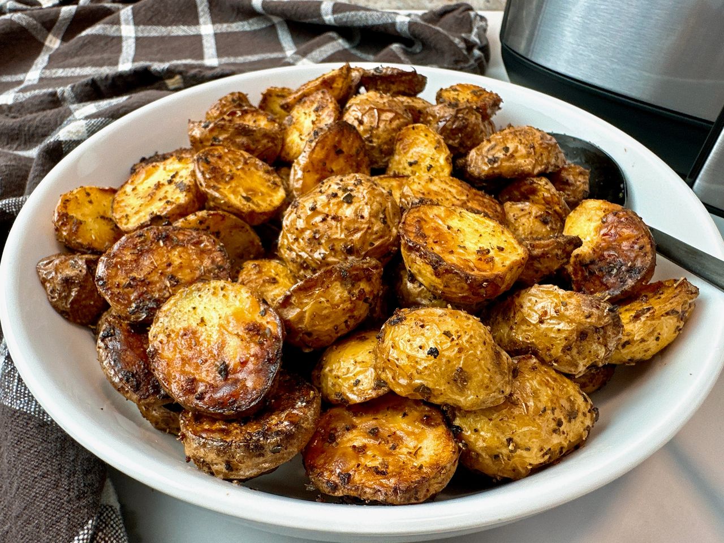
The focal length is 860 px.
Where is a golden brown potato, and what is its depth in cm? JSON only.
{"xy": [382, 452], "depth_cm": 26.1}
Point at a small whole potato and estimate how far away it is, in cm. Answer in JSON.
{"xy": [443, 359], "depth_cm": 25.3}
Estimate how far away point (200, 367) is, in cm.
26.8
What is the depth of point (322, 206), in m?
0.30
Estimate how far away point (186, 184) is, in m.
0.34
